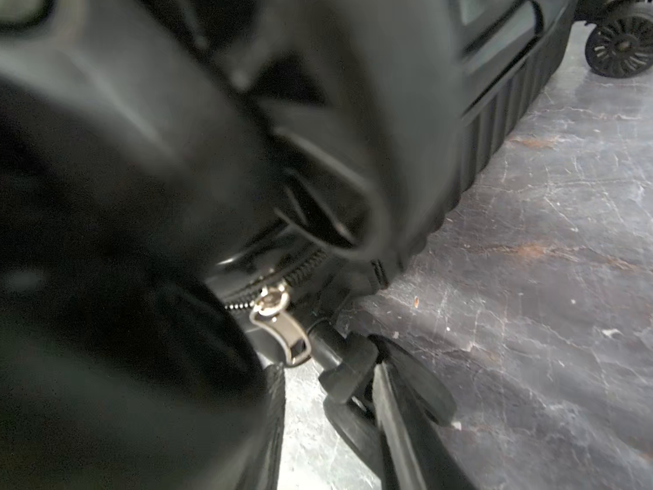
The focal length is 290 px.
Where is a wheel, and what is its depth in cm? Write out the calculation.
Position in the image: (631, 39)
Opposite edges: (607, 16), (652, 65)
Size in pixels = sqrt((652 - 607)**2 + (65 - 16)**2) = 67 px
True size ~ 5.3 cm
Distance = focal length * true size / size in pixels = 290 * 5.3 / 67 = 22.9 cm
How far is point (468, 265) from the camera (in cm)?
20.5
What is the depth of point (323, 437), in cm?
17.2
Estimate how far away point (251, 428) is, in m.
0.070
